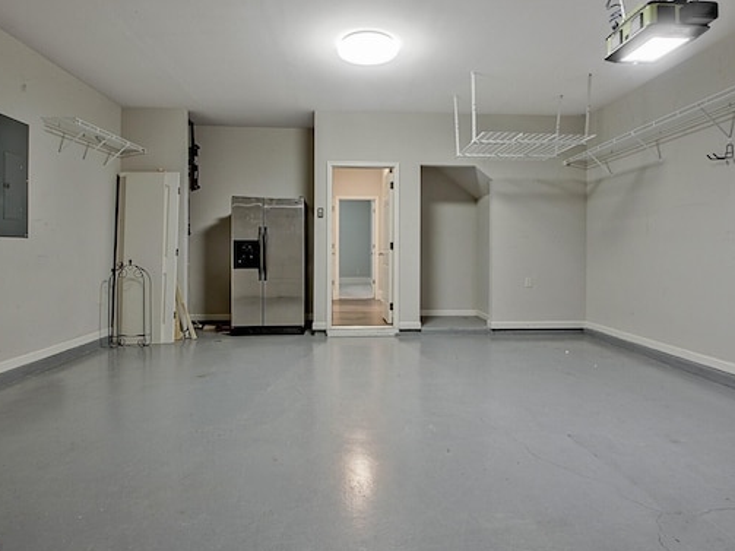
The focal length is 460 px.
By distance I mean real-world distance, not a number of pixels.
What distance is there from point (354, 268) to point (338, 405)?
1037cm

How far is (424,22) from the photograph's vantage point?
3385mm

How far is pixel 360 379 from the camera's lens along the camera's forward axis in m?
3.73

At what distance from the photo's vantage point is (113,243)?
5229 mm

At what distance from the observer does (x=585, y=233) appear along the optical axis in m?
5.82

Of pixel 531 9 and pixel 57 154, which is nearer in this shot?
pixel 531 9

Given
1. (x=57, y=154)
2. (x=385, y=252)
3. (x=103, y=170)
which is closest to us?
(x=57, y=154)

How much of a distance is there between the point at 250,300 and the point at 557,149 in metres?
4.14

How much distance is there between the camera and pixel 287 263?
19.2ft

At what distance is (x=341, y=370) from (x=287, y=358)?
0.73 metres

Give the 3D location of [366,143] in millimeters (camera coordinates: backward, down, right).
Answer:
(-5698, -1642, -15)

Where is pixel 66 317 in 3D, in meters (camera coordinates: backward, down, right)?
(-4.44, 0.40, -2.85)

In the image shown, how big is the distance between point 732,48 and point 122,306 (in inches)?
244

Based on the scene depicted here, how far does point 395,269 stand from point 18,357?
3.81m

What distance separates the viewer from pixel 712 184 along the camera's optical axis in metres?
3.71

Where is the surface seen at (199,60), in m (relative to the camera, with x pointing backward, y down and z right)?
(-4.13, -1.94, -1.51)

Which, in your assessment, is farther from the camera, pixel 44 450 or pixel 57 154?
pixel 57 154

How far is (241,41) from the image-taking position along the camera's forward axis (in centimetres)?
373

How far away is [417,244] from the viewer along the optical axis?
5.78 meters

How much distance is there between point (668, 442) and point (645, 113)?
3.49 meters

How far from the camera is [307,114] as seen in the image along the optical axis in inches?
230

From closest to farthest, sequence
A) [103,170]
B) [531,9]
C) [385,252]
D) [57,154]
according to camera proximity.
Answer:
1. [531,9]
2. [57,154]
3. [103,170]
4. [385,252]

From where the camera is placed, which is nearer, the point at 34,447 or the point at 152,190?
the point at 34,447
